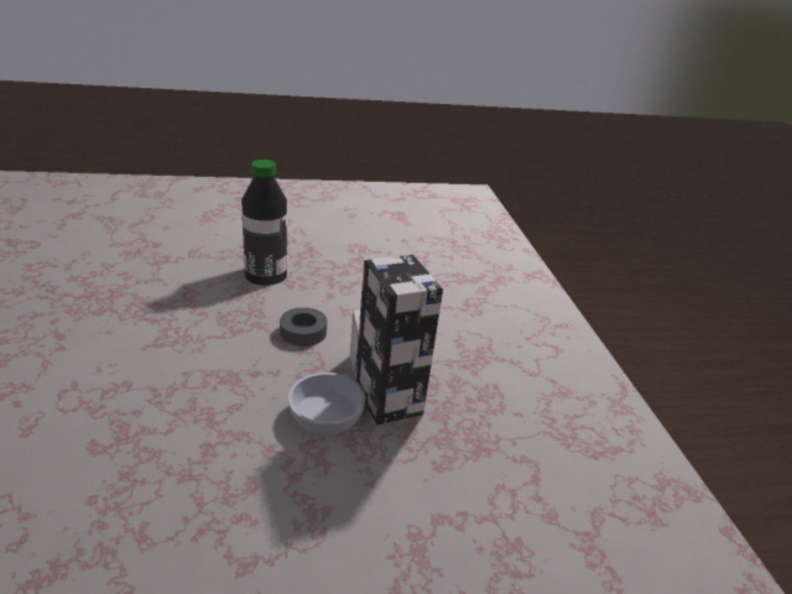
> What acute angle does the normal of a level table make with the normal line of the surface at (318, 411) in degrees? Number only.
0
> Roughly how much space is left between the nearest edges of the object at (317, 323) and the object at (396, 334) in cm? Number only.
8.6
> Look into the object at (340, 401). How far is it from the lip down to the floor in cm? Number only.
2.0
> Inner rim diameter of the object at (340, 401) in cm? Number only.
7.3
